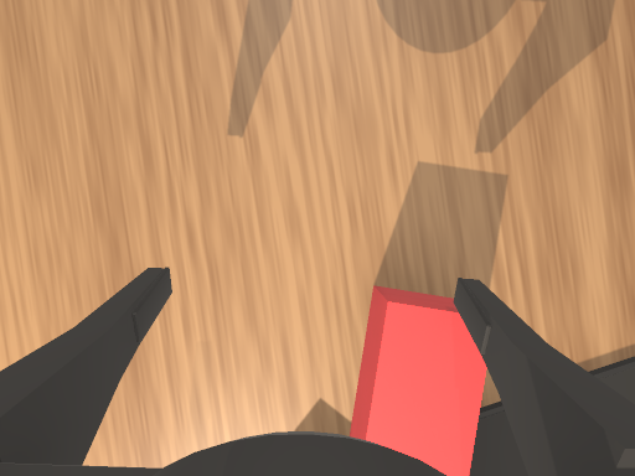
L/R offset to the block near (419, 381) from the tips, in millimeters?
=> right 42 millimeters
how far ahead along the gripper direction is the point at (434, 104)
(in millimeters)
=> 87 millimeters
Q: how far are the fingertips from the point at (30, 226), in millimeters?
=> 164 millimeters
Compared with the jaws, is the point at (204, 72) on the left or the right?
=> left
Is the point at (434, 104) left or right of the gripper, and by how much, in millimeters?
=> right 61 millimeters
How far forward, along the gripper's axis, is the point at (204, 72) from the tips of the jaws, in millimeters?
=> 95 millimeters
